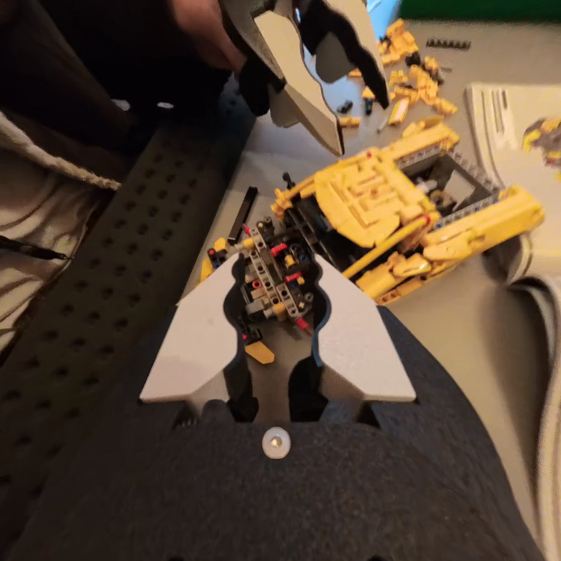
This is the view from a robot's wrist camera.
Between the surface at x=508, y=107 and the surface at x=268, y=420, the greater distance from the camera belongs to the surface at x=508, y=107.
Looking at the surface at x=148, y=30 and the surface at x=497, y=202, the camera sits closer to the surface at x=497, y=202.
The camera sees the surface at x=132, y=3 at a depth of 215 millimeters.
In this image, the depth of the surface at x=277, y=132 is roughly 293 millimeters.
